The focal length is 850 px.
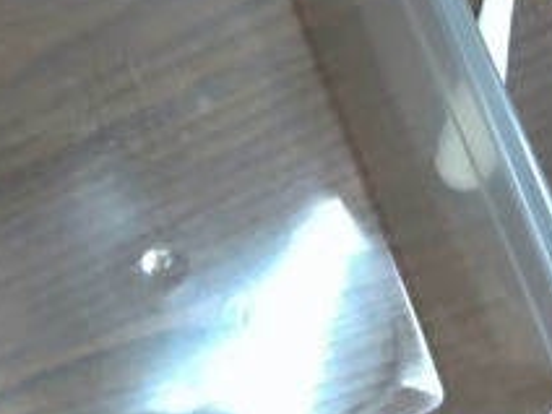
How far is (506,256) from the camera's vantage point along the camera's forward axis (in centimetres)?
22.7

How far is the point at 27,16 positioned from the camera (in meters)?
0.327

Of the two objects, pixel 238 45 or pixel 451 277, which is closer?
pixel 451 277

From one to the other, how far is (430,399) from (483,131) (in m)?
0.119

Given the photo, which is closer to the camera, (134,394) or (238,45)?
(134,394)

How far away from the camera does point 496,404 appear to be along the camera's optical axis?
267mm

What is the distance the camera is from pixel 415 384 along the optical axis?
30.4 cm

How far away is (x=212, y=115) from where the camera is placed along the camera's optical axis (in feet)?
1.061

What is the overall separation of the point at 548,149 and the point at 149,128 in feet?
0.511

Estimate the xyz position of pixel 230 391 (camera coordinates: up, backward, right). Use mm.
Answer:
(-65, -299, -16)

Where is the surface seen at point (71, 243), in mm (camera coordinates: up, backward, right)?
(-13, -308, -72)

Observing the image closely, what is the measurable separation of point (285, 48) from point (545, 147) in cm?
11.1

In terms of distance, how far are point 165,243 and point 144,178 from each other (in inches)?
1.01

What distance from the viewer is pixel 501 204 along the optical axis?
0.737 feet

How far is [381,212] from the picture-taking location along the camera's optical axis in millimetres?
318

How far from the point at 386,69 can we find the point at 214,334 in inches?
4.37

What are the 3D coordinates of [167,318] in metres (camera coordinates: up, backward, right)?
(-0.040, -0.304, -0.038)

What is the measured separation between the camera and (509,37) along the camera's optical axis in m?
0.341

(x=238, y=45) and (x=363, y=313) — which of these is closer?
(x=363, y=313)

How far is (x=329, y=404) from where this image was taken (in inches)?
11.83
